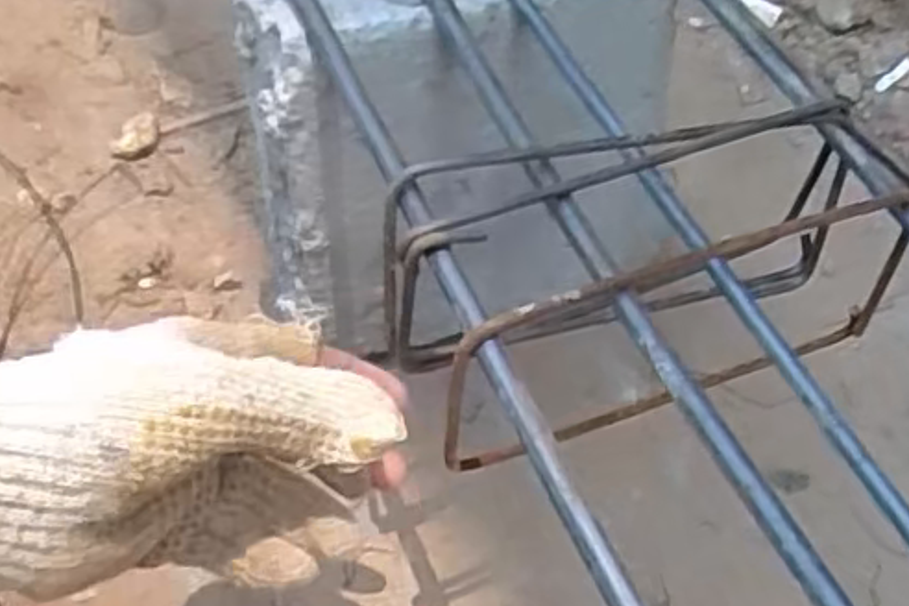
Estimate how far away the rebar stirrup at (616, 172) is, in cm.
43.8
